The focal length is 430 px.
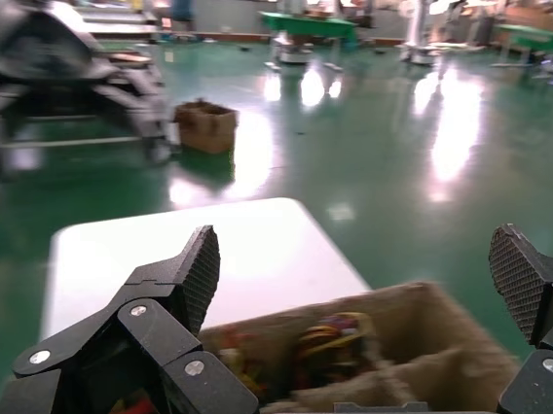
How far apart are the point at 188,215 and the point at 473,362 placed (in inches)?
31.84

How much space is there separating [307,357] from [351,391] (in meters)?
0.068

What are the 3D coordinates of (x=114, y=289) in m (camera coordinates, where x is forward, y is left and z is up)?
(0.834, 0.301, -0.156)

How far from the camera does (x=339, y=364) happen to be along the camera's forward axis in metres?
0.414

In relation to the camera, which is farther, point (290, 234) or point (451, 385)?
point (290, 234)

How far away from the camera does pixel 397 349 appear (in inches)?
18.62

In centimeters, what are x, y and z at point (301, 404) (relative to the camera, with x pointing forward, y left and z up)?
(34.6, -2.1, -16.3)

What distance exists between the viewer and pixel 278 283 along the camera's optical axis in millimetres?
862

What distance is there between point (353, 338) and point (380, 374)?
5.1 centimetres

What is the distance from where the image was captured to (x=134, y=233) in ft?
3.254

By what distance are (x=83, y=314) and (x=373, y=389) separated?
58.9 cm

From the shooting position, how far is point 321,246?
0.982 metres

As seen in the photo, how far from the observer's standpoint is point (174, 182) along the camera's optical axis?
2.598 m

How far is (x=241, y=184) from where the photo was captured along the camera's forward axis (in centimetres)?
262.9

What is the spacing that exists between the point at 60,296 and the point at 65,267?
8.6cm

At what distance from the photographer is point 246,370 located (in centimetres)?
39.6

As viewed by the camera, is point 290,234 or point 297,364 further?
point 290,234

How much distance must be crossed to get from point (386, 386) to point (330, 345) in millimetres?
66

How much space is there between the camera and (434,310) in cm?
43.3

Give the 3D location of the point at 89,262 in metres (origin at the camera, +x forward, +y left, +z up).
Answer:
(0.894, 0.372, -0.113)
